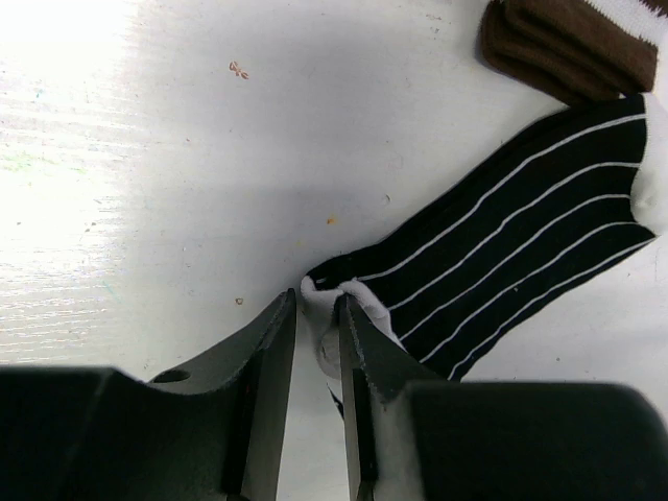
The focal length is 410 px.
Q1. Should a person facing the camera turn right to look at the striped sock at (510, 251)?
A) yes B) no
A1. B) no

Q2. If someone accidentally deleted half the image and the striped sock at (510, 251) survived, which half went, right or left?
A) right B) left
A2. B) left

